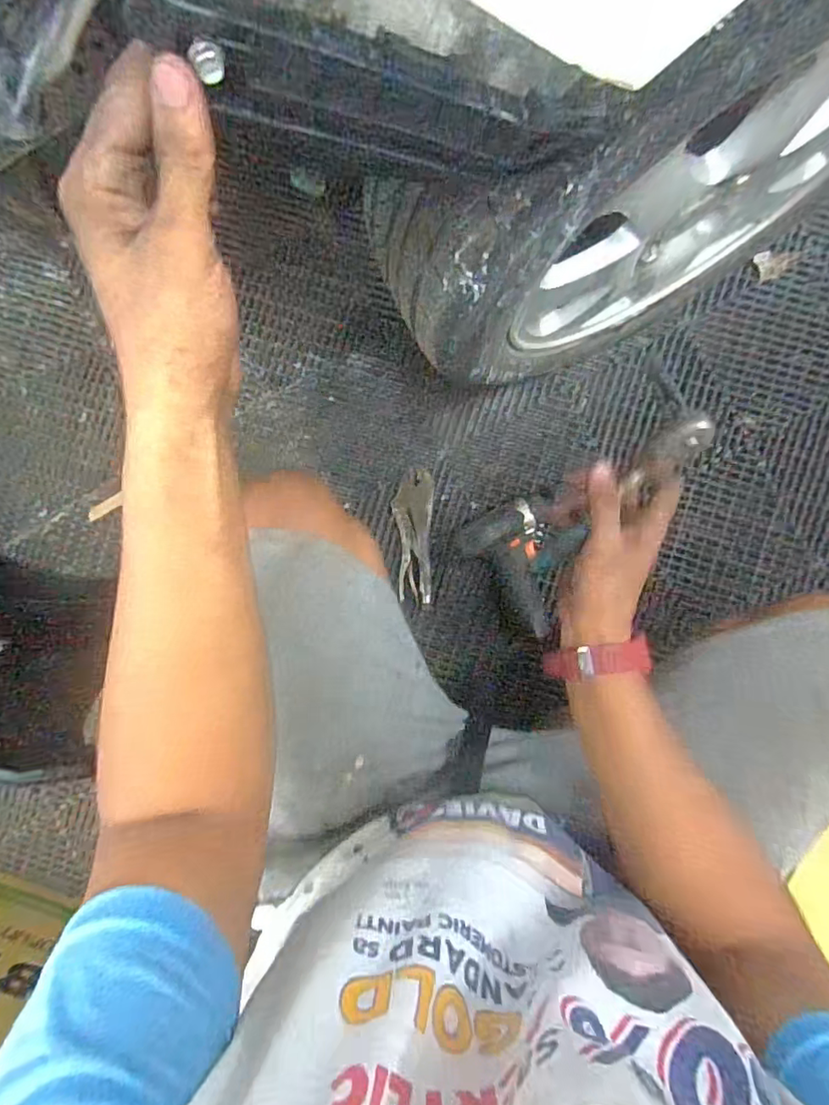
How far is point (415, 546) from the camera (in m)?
0.809
